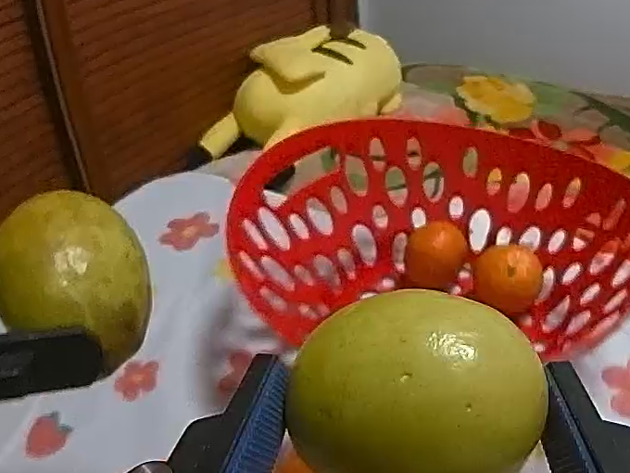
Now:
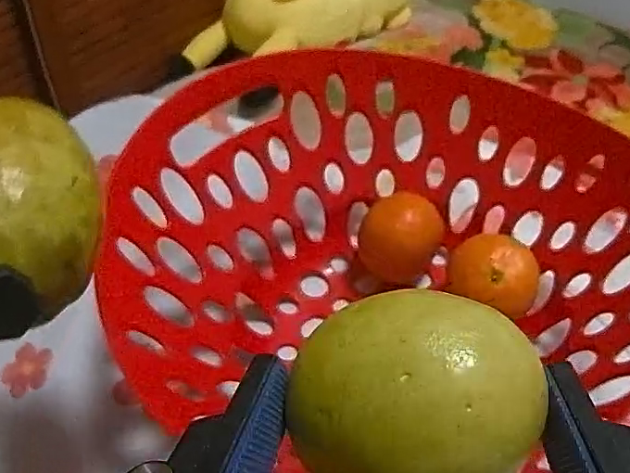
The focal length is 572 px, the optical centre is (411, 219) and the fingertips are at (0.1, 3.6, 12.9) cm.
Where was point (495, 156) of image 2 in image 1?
[500, 191]
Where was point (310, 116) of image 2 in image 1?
[359, 170]
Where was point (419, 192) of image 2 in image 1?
[446, 221]
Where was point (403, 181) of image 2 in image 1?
[432, 214]
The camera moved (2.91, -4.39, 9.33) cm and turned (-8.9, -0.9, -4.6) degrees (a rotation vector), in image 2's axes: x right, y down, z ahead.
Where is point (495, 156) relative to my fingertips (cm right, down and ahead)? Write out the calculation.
In image 1: (500, 191)
Lens distortion: small
Corrected for the turn = (500, 191) rotated by (8.9, 0.9, 4.6) degrees = (517, 108)
Parallax in y = 108 − 156 = -48 px
Pixels from centre = 108 − 219 = -111 px
Depth = (focal length × move down − pixels from centre × move ahead) ÷ parallax = (572 × (-4.39) − (-111) × 9.33) ÷ (-48) = (-2511.08 − (-1035.63)) ÷ (-48) = -1475.45 ÷ (-48) = 30.7 cm
Right of the camera = (x − centre x) × depth ÷ focal length = (495 − 411) × 30.7 ÷ 572 = 4.5 cm
Down from the camera = (y − centre y) × depth ÷ focal length = (156 − 219) × 30.7 ÷ 572 = -3.4 cm
From the fingertips = (right, down, depth) − fingertips = (4.5, -3.4, 30.7) − (0.1, 3.6, 12.9) = (4.4, -7.0, 17.8) cm
Between the fingers? no
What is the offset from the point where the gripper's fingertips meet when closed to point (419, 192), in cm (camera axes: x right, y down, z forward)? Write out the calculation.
In image 1: (446, 221)
Lens distortion: small
Corrected for the turn = (446, 221) rotated by (8.9, 0.9, 4.6) degrees = (459, 135)
Parallax in y = 135 − 192 = -57 px
Pixels from centre = 135 − 219 = -84 px
Depth = (focal length × move down − pixels from centre × move ahead) ÷ parallax = (572 × (-4.39) − (-84) × 9.33) ÷ (-57) = (-2511.08 − (-783.72)) ÷ (-57) = -1727.36 ÷ (-57) = 30.3 cm
Right of the camera = (x − centre x) × depth ÷ focal length = (419 − 411) × 30.3 ÷ 572 = 0.4 cm
Down from the camera = (y − centre y) × depth ÷ focal length = (192 − 219) × 30.3 ÷ 572 = -1.4 cm
From the fingertips = (right, down, depth) − fingertips = (0.4, -1.4, 30.3) − (0.1, 3.6, 12.9) = (0.3, -5.0, 17.4) cm
Between the fingers? no
